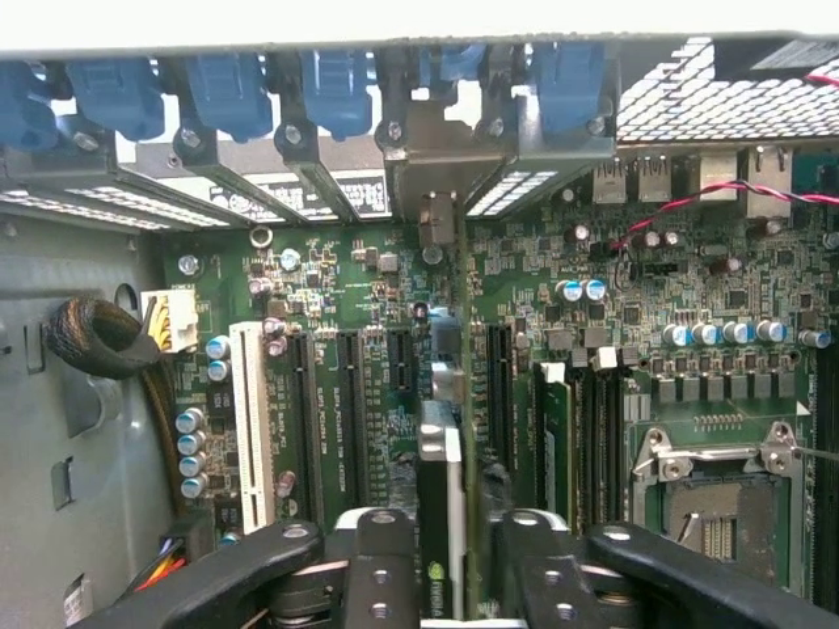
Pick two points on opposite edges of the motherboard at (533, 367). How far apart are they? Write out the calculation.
Physical span ~ 26.6 cm
Endpoints: (200, 337), (817, 394)
Span in pixels = sqrt((817 - 200)**2 + (394 - 337)**2) = 620 px
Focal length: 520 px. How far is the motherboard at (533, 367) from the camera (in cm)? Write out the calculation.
Depth = focal length * physical span / span in pixels = 520 * 26.6 / 620 = 22.3 cm
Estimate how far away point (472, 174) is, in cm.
12.0
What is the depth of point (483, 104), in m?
0.103
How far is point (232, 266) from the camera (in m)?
0.212
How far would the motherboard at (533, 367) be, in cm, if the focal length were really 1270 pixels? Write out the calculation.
Depth = focal length * physical span / span in pixels = 1270 * 26.6 / 620 = 54.5 cm
